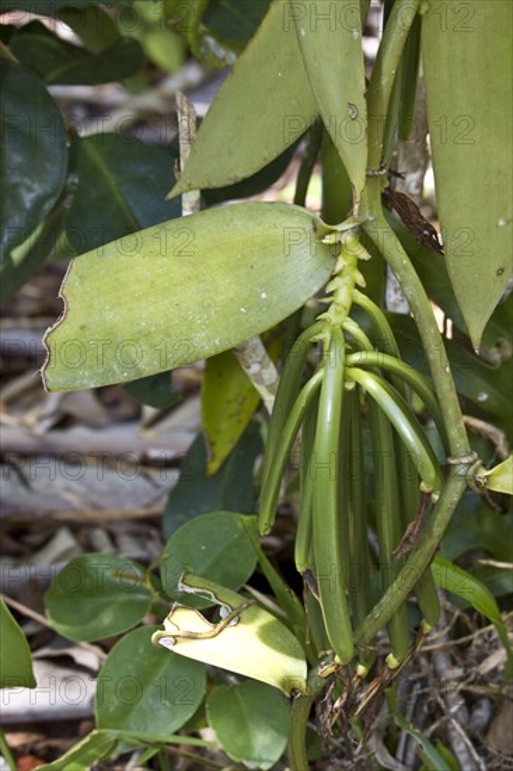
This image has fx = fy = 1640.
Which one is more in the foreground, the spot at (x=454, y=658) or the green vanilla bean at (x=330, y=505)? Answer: the green vanilla bean at (x=330, y=505)
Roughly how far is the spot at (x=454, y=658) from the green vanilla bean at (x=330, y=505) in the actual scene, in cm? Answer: 33.1cm
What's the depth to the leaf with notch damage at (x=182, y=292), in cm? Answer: 80.4cm
